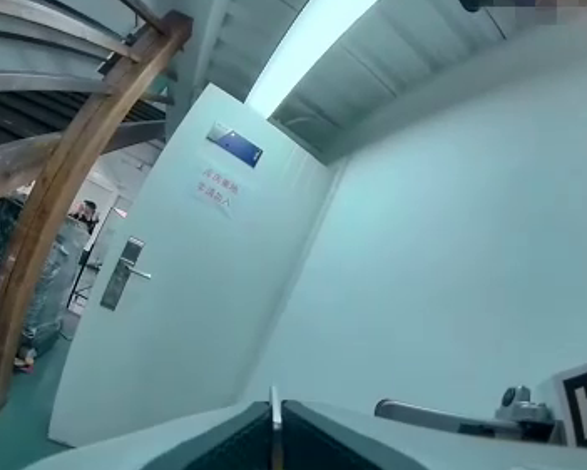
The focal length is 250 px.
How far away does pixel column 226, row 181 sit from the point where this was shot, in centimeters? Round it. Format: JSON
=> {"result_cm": 123}
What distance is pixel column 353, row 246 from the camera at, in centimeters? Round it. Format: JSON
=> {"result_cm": 110}
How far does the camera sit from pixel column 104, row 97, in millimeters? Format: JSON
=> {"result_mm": 945}
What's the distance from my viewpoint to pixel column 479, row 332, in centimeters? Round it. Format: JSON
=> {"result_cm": 52}
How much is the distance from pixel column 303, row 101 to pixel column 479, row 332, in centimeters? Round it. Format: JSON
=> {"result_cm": 183}
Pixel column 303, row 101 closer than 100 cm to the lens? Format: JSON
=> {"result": false}
